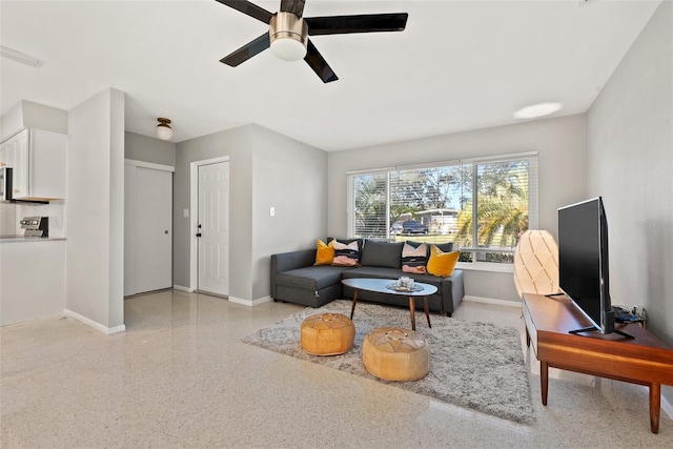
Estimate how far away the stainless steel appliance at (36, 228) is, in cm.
374.6
